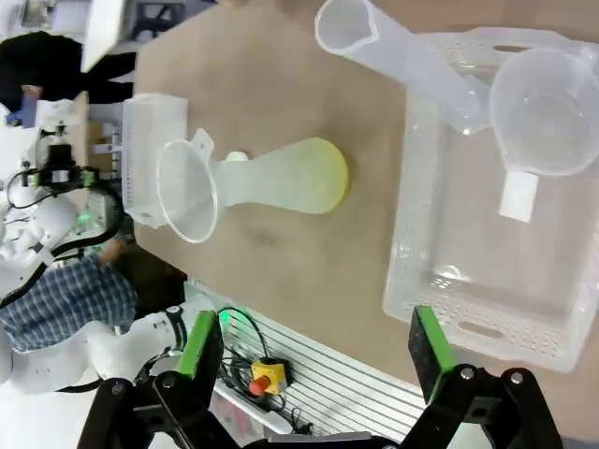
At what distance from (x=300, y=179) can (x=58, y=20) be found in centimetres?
368.5

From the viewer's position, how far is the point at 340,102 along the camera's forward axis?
430 millimetres

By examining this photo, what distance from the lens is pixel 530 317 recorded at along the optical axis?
310 millimetres

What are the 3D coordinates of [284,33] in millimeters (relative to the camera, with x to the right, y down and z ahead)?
(-24, -308, 469)

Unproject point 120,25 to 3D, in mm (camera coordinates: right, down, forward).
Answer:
(-636, -721, 923)

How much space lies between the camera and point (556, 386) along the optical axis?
11.36 inches

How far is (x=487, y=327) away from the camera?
0.31 m

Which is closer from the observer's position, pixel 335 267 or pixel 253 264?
pixel 335 267

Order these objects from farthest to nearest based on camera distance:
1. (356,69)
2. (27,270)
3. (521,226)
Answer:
(27,270), (356,69), (521,226)

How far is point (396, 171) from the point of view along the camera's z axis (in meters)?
0.40

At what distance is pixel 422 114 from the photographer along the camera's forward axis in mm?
307

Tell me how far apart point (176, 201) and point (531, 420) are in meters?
0.34

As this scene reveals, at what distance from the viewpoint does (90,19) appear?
47.15 inches

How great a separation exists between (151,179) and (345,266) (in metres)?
0.60

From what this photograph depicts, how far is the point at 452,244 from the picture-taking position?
14.34 inches

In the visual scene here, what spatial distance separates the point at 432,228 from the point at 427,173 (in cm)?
7.2

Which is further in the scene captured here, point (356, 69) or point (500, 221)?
point (356, 69)

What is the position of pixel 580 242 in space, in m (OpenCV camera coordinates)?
(0.289, 0.013, 0.264)

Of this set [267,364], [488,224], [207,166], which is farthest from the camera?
[267,364]

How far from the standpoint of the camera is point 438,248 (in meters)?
0.38

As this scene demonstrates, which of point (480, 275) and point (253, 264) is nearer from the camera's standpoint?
point (480, 275)

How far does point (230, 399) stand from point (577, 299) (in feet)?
3.02

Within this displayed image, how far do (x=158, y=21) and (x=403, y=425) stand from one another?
8.464ft
